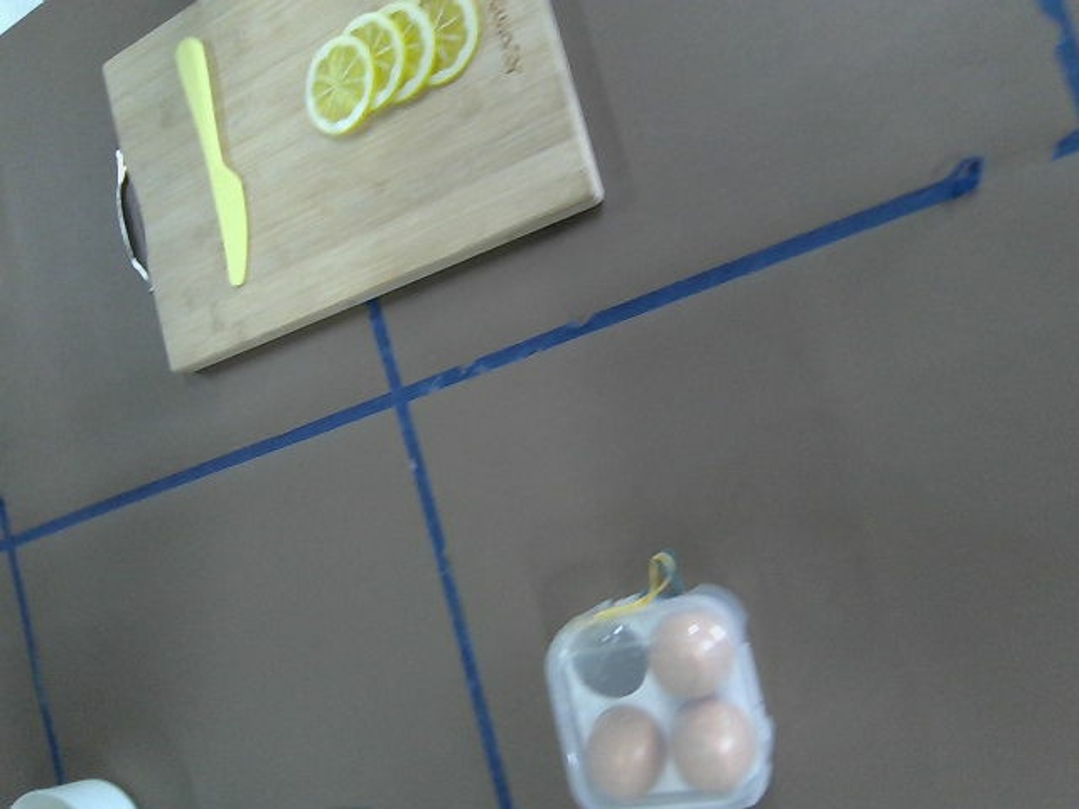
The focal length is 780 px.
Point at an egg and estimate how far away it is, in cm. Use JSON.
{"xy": [628, 750], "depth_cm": 40.9}
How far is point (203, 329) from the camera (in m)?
0.55
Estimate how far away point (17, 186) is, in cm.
64.4
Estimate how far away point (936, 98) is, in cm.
39.5
